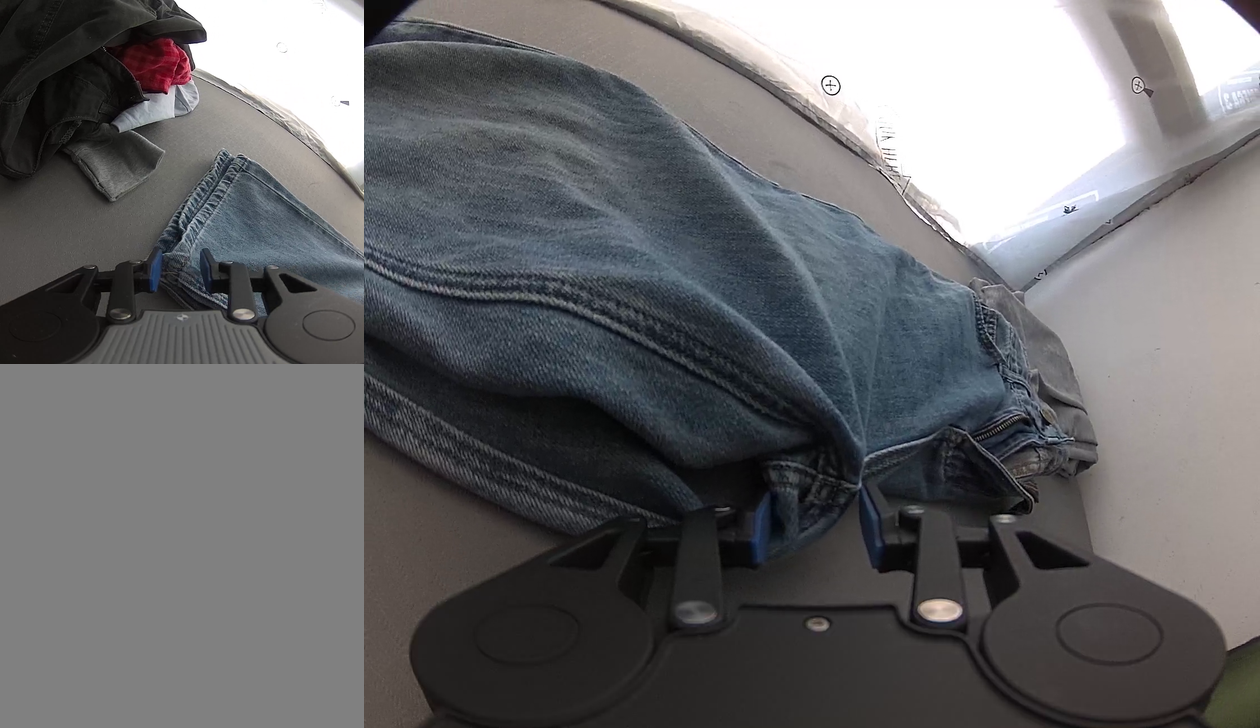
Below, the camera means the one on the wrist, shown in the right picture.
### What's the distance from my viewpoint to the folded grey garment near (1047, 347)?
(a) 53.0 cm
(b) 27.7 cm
(a)

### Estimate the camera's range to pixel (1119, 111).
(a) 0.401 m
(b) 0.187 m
(a)

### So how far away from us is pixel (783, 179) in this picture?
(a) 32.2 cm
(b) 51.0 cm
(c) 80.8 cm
(a)

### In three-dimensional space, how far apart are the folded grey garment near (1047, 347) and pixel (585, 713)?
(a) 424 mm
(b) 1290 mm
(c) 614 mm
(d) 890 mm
(c)

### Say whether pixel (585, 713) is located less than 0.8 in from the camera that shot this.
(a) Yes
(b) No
(b)

